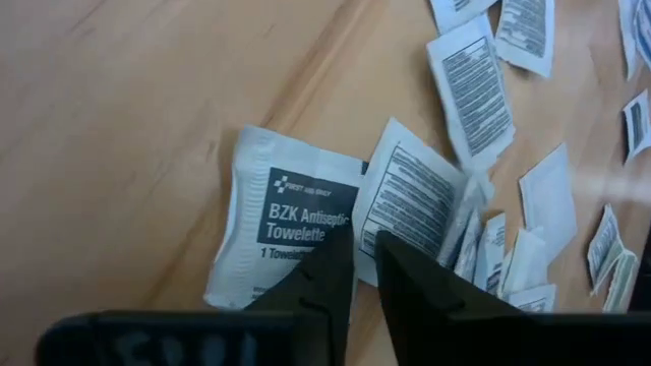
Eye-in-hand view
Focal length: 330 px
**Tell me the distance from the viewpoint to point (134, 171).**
The depth is 3.0 inches.

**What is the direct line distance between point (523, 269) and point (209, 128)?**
Approximately 7.1 inches.

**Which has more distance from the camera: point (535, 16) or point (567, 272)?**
The farther one is point (567, 272).

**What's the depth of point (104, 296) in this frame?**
Looks like 3.0 inches.

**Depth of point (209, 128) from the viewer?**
Around 3.3 inches.

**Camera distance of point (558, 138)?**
About 7.7 inches.

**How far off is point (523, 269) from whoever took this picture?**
Somewhere near 7.1 inches.

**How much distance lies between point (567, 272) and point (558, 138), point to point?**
Approximately 3.7 inches.

